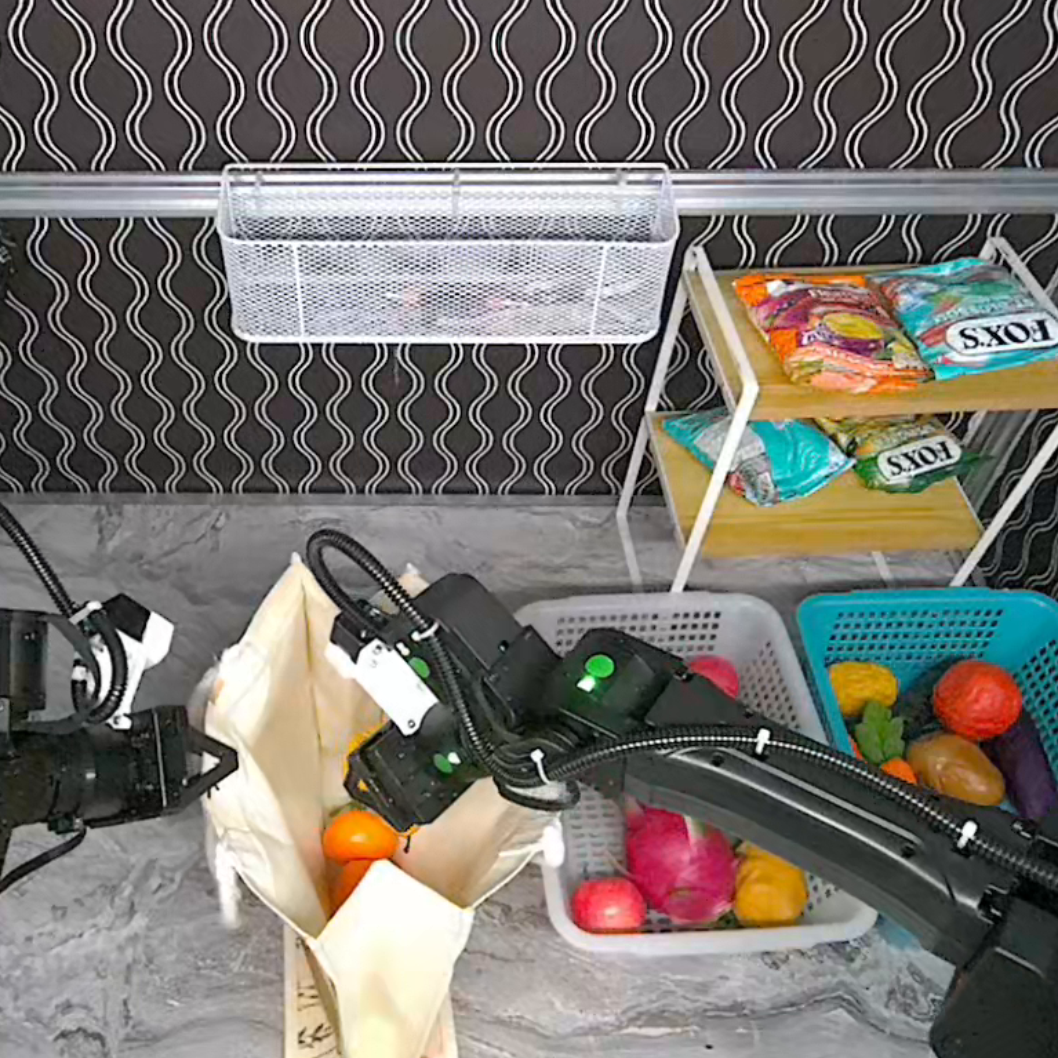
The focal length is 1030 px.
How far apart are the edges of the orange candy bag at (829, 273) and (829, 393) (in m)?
0.131
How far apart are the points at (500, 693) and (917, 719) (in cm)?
62.1
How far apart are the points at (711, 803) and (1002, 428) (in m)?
0.858
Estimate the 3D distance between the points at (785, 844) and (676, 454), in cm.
54.6
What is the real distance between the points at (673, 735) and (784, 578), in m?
0.721
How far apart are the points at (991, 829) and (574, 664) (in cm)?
21.2
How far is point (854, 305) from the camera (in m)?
0.865
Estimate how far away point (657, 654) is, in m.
0.559
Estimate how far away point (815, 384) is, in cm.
82.1
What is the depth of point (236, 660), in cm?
75.2
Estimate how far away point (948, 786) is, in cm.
94.5
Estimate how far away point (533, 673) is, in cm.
60.1
